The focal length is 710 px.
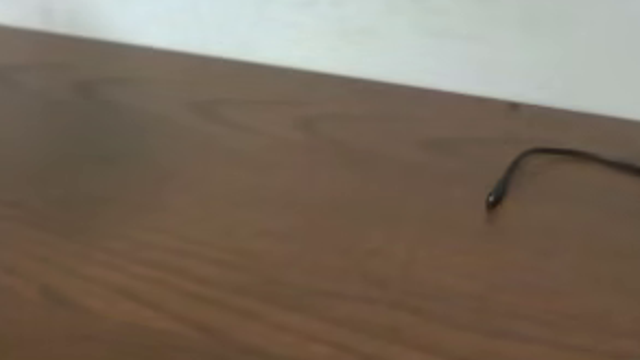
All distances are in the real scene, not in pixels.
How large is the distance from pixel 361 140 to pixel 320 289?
18.2cm

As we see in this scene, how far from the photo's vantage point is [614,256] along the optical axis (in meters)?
0.41

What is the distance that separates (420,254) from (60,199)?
0.23 meters

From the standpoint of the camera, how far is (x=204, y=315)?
37.5cm

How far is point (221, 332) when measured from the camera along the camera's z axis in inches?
14.26

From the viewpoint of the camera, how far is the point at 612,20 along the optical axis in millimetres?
544

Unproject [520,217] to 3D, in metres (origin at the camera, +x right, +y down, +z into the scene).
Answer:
(0.131, 0.024, 0.448)

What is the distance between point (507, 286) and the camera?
1.262ft

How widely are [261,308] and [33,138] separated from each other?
0.27 m

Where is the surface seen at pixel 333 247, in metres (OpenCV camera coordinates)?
(0.009, 0.041, 0.424)

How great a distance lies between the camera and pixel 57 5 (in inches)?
28.91

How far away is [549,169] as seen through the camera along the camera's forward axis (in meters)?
0.50

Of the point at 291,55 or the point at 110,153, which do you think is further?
the point at 291,55

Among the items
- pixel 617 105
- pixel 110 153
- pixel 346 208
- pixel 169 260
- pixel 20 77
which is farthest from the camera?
pixel 20 77

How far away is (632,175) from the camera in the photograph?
490mm

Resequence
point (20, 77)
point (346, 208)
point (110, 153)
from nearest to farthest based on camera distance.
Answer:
point (346, 208), point (110, 153), point (20, 77)

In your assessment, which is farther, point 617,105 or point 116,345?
point 617,105

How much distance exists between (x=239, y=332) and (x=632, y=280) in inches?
8.72

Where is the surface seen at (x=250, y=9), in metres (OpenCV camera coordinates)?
(-0.059, -0.152, 0.659)

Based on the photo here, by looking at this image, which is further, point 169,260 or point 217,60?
point 217,60

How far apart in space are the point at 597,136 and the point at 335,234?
246 mm

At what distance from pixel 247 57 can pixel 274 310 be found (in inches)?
14.21

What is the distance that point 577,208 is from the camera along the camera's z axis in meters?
0.45
